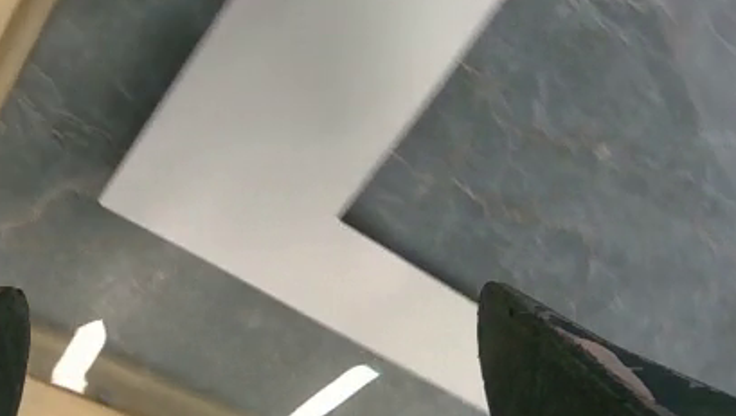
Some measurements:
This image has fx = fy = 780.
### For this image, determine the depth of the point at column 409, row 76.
~183 millimeters

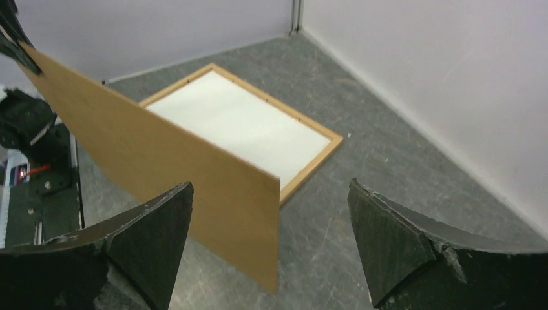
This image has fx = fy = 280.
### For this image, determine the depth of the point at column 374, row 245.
~110 millimeters

